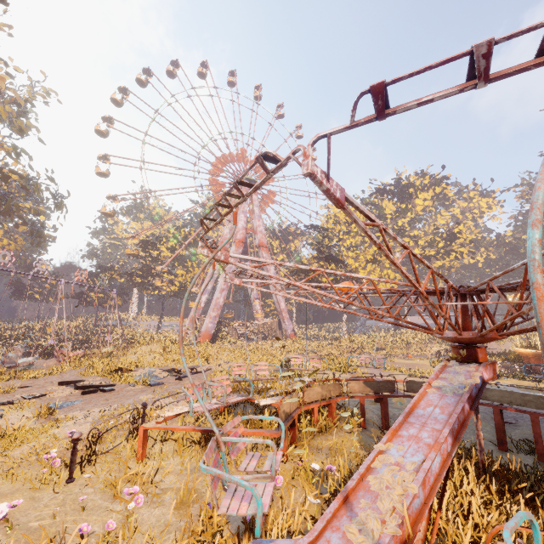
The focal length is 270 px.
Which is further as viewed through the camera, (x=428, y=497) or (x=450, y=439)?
(x=450, y=439)

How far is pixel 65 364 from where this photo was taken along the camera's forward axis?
18.5 metres

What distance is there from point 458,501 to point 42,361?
29.4 meters

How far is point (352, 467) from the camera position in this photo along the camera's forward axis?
16.5 feet

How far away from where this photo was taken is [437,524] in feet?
9.89

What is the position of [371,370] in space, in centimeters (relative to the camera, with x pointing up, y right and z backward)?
(-630, 641, -1745)

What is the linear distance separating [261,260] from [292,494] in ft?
10.7

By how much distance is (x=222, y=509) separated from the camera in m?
2.02

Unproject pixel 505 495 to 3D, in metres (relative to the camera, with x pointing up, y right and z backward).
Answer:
(-3.27, 3.41, -3.98)

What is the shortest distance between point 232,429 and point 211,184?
4483cm

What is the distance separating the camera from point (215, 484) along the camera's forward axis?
2.09m

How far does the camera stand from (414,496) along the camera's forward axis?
2.64 metres

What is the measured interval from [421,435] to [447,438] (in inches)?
12.4

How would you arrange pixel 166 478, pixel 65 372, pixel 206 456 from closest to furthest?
pixel 206 456, pixel 166 478, pixel 65 372

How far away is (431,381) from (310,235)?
38.0 metres

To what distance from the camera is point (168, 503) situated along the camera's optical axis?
162 inches

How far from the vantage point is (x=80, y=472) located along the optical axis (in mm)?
4723

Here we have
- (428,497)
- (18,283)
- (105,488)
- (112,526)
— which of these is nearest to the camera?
(428,497)

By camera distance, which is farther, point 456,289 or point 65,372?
point 65,372

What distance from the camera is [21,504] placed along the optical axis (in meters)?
4.02

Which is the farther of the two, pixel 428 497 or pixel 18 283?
pixel 18 283

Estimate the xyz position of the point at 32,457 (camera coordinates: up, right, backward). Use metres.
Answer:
(-3.64, -4.69, -5.34)

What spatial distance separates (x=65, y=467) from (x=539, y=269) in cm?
727
